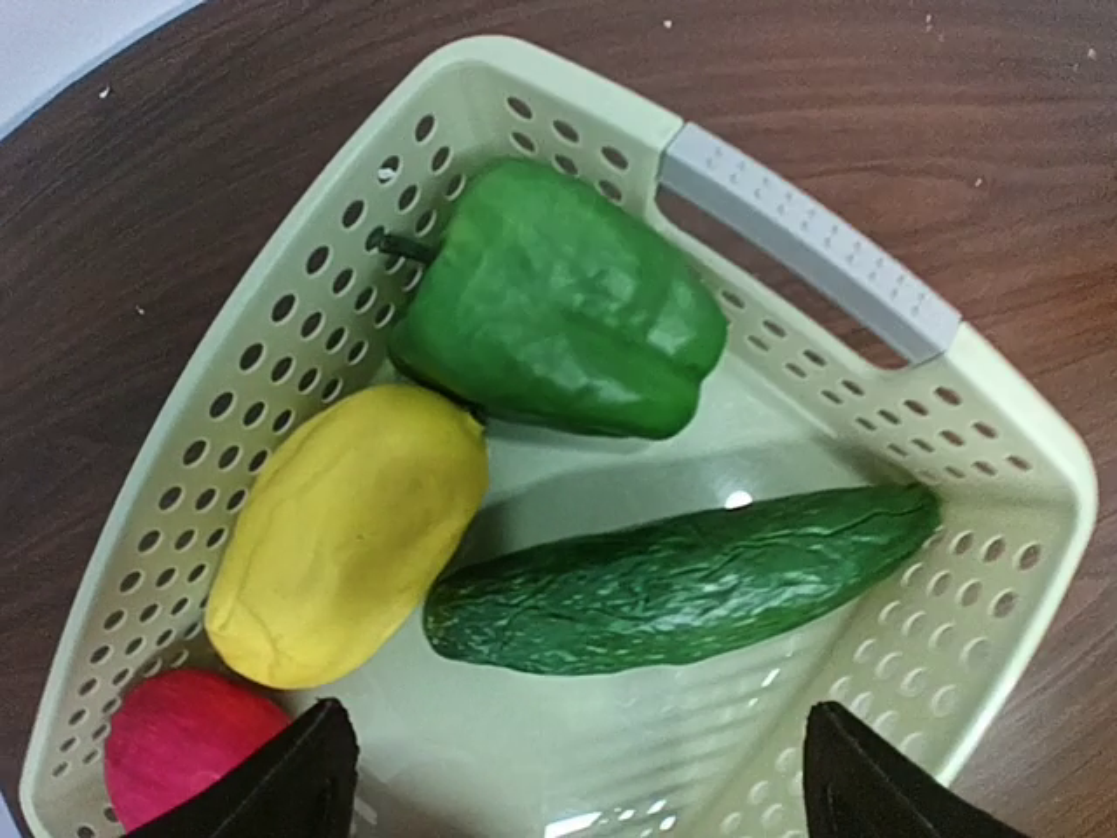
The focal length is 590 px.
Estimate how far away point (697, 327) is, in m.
0.148
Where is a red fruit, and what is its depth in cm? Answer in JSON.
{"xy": [187, 725], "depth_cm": 13.7}
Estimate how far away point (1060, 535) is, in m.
0.114
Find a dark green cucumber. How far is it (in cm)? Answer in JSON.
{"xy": [685, 589], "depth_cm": 15.1}
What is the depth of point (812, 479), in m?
0.192
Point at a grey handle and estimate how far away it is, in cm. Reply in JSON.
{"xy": [707, 173], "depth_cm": 11.9}
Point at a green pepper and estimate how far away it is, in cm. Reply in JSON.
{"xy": [555, 315], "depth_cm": 13.5}
